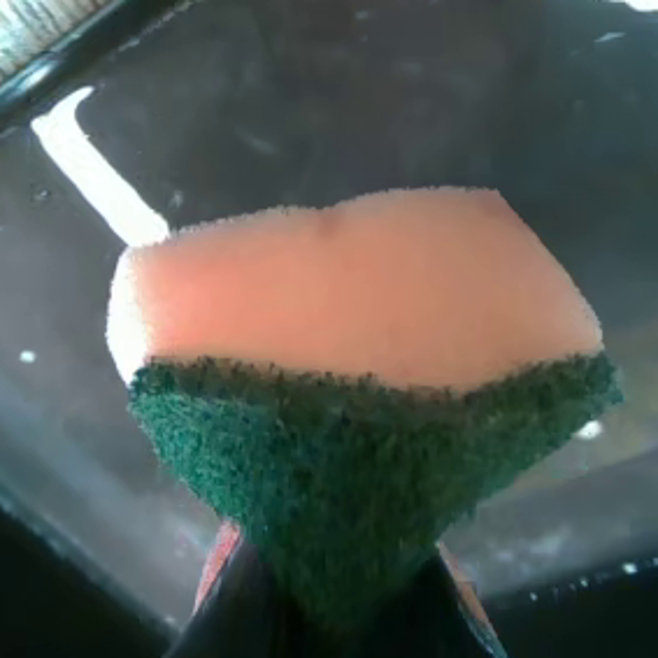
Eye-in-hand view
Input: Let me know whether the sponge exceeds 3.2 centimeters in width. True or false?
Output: true
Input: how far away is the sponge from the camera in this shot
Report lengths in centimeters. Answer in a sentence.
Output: The sponge sits 6.6 centimeters from the camera.
